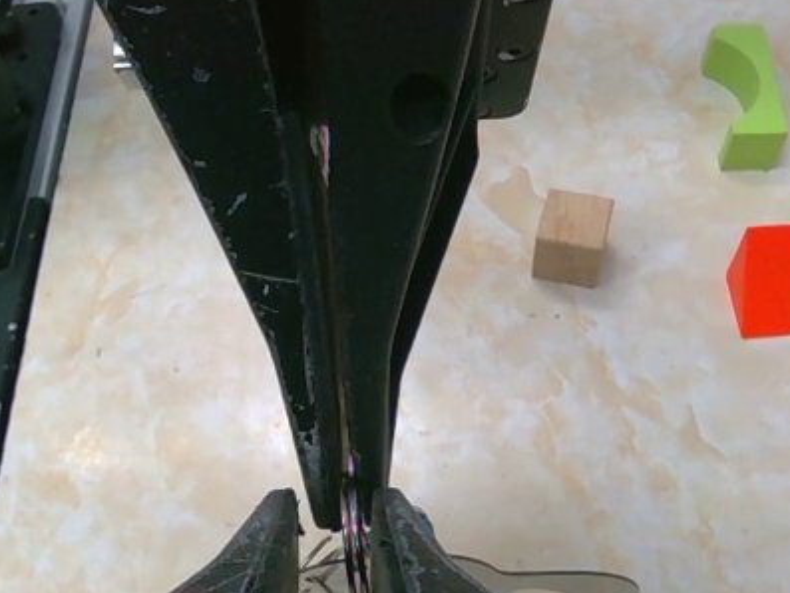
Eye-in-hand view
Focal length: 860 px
If the picture were mirrored horizontally, on which side of the wooden cube at pixel 572,237 would the red block at pixel 765,271 show up, right or left?
left
If I tell someone standing where the camera is to look right of the red block at pixel 765,271 to find the wooden cube at pixel 572,237, is that correct advice?
no
